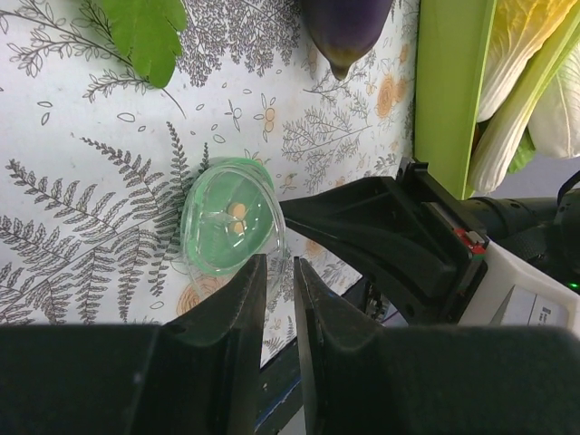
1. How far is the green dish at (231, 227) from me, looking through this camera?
22.7 centimeters
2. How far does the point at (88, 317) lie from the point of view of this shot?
17.7 centimeters
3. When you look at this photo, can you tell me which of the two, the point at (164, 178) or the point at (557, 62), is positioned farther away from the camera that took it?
the point at (557, 62)
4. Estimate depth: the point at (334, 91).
29.9 centimeters
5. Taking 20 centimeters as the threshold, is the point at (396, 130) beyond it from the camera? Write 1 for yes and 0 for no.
1
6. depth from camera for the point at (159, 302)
21.1 centimeters
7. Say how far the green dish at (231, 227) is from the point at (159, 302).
6.2 centimeters
